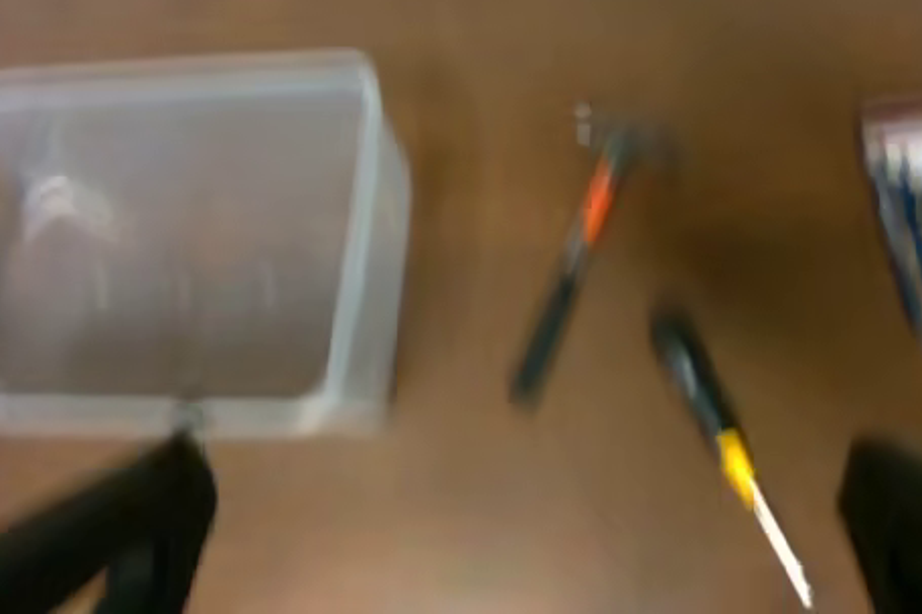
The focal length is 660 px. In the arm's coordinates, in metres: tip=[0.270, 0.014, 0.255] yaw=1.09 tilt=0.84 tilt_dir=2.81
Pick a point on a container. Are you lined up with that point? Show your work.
Container: at (177, 189)
Going straight down, the gripper lands at: (600, 512)
Offset right in the picture ≈ -0.279 m
Offset up in the picture ≈ 0.201 m
Picture right, in the arm's axes = (cos(yaw), sin(yaw)) = (cos(1.09), sin(1.09)) = (0.462, 0.887)
Picture up, in the arm's axes = (-sin(yaw), cos(yaw)) = (-0.887, 0.462)
Move = offset right * picture right + offset up * picture up = -0.279 * (0.462, 0.887) + 0.201 * (-0.887, 0.462) = (-0.307, -0.155) m
Goal = tip + move = (0.270, 0.014) + (-0.307, -0.155) = (-0.037, -0.141) m
Length of the move = sqrt((-0.307)^2 + (-0.155)^2) = 0.344 m
Lined up (within 0.02 m)? 0.344 >= 0.02, so no
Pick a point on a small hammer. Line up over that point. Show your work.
Small hammer: at (623, 140)
Going straight down, the gripper lands at: (600, 512)
Offset right in the picture ≈ 0.021 m
Offset up in the picture ≈ 0.215 m
Picture right, in the arm's axes = (cos(yaw), sin(yaw)) = (cos(1.09), sin(1.09)) = (0.462, 0.887)
Picture up, in the arm's axes = (-sin(yaw), cos(yaw)) = (-0.887, 0.462)
Move = offset right * picture right + offset up * picture up = 0.021 * (0.462, 0.887) + 0.215 * (-0.887, 0.462) = (-0.181, 0.118) m
Goal = tip + move = (0.270, 0.014) + (-0.181, 0.118) = (0.089, 0.132) m
Length of the move = sqrt((-0.181)^2 + 0.118^2) = 0.216 m
Lined up before moving (within 0.02 m)? 0.216 >= 0.02, so no
